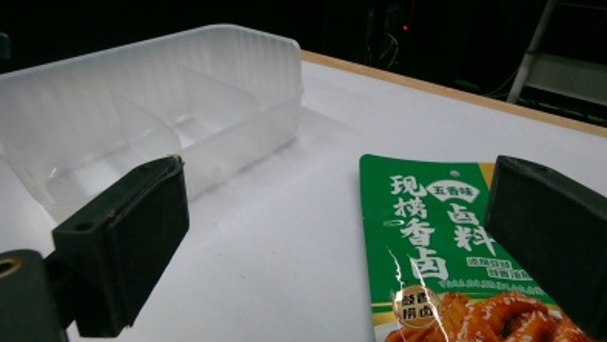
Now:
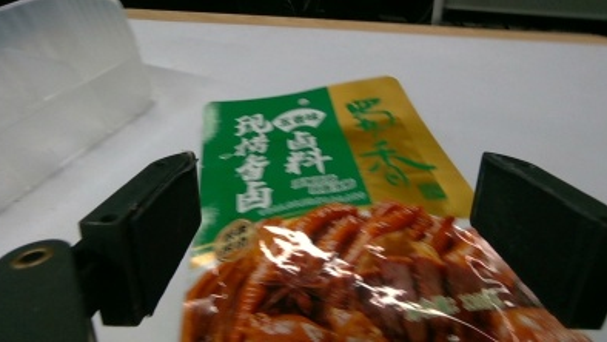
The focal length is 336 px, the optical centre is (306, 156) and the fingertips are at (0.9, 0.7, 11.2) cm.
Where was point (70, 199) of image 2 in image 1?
[230, 217]
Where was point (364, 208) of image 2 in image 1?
[552, 307]
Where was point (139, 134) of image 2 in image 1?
[286, 168]
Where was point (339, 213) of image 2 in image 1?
[525, 305]
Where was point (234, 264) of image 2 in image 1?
[423, 332]
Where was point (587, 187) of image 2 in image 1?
out of view
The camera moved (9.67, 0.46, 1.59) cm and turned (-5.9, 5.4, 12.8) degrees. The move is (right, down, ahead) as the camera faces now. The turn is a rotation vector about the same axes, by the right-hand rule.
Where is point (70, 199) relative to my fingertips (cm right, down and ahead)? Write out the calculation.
Same point in image 1: (230, 217)
Lens distortion: small
With the camera's turn undone = (230, 217) rotated by (5.9, -5.4, -12.8) degrees = (210, 202)
Shift in x = 210 - 70 = 140 px
Pixels from centre = 210 - 306 = -96 px
Depth = (focal length × move right - pixels from centre × move ahead) / shift = (336 × 9.67 - (-96) × 1.59) / 140 = (3249.12 - (-152.64)) / 140 = 3401.76 / 140 = 24.3 cm
Right of the camera = (x - centre x) × depth / focal length = (70 - 306) × 24.3 / 336 = -17.1 cm
Down from the camera = (y - centre y) × depth / focal length = (199 - 156) × 24.3 / 336 = 3.1 cm
From the fingertips = (right, down, depth) - fingertips = (-17.1, 3.1, 24.3) - (0.9, 0.7, 11.2) = (-18.0, 2.4, 13.1) cm
Between the fingers? no
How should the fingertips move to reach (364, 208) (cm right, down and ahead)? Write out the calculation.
Same point in image 1: (552, 307)
Lens distortion: small
With the camera's turn undone = (552, 307) rotated by (5.9, -5.4, -12.8) degrees = (521, 211)
Shift in x = 521 - 364 = 157 px
Pixels from centre = 521 - 306 = 215 px
Depth = (focal length × move right - pixels from centre × move ahead) / shift = (336 × 9.67 - 215 × 1.59) / 157 = (3249.12 - 341.85) / 157 = 2907.27 / 157 = 18.5 cm
Right of the camera = (x - centre x) × depth / focal length = (364 - 306) × 18.5 / 336 = 3.2 cm
Down from the camera = (y - centre y) × depth / focal length = (208 - 156) × 18.5 / 336 = 2.9 cm
From the fingertips = (right, down, depth) - fingertips = (3.2, 2.9, 18.5) - (0.9, 0.7, 11.2) = (2.3, 2.2, 7.3) cm
Between the fingers? no
